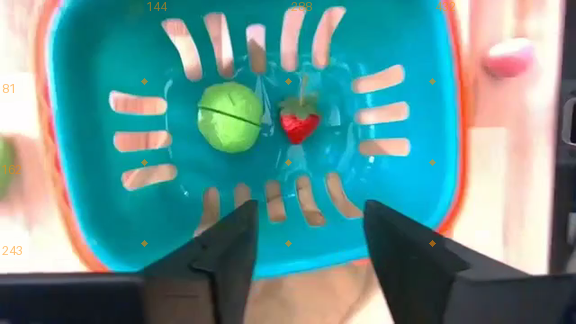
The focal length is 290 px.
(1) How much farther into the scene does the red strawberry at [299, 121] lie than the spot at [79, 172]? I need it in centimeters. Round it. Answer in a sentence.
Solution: From the camera, the red strawberry at [299, 121] is more distant than the spot at [79, 172] by 9 cm.
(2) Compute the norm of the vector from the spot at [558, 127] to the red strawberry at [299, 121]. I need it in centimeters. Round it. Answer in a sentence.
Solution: A string stretched from the spot at [558, 127] to the red strawberry at [299, 121] would measure 27 cm.
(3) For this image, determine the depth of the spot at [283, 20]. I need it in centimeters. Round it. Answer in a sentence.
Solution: The depth of the spot at [283, 20] is 20 cm.
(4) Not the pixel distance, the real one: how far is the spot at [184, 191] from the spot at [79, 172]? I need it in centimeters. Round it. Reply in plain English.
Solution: Straight-line distance, the spot at [184, 191] to the spot at [79, 172]: 9 cm.
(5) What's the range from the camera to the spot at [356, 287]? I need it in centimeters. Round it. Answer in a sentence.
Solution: In this image, the depth of the spot at [356, 287] is roughly 27 cm.
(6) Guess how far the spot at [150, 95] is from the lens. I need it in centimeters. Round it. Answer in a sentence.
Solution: The spot at [150, 95] is at a depth of 22 cm.
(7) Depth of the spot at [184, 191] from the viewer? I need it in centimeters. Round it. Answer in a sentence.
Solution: In this image, the depth of the spot at [184, 191] is roughly 24 cm.
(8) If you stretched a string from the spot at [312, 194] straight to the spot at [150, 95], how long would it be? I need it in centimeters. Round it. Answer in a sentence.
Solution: In the real scene, the spot at [312, 194] and the spot at [150, 95] are separated by 15 cm, point to point.
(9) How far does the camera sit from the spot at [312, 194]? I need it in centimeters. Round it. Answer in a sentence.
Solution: The spot at [312, 194] has a depth from the camera of 26 cm.
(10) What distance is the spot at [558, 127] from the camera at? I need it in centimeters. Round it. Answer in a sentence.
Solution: The distance between the lens and the spot at [558, 127] is 29 cm.
